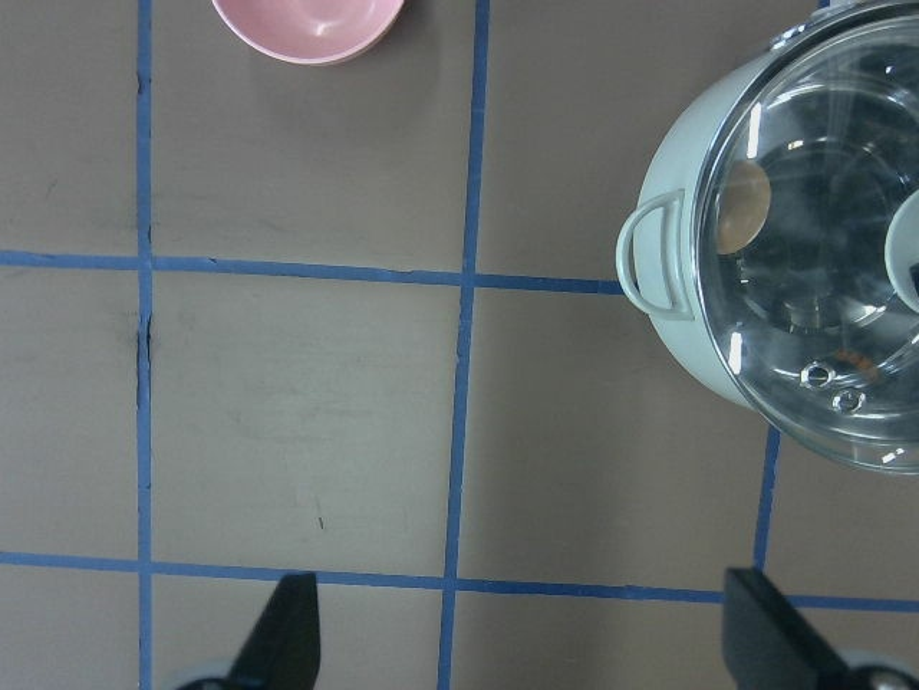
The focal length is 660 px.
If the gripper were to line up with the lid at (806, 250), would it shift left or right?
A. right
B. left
A

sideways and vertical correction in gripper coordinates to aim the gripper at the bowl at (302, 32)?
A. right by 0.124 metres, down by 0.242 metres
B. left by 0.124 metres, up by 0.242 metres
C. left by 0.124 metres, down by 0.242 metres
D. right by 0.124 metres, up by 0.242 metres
B

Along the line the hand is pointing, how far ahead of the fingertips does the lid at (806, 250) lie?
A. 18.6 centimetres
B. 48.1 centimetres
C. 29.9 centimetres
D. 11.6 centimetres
C

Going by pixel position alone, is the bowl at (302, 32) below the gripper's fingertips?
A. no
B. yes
A

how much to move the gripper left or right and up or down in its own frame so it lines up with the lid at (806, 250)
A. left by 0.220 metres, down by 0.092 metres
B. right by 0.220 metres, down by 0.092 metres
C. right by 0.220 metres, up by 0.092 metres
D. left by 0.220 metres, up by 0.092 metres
C

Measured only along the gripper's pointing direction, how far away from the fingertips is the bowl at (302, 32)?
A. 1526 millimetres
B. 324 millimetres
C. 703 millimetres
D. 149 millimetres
B

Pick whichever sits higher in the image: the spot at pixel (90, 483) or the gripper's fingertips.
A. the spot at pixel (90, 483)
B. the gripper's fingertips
A

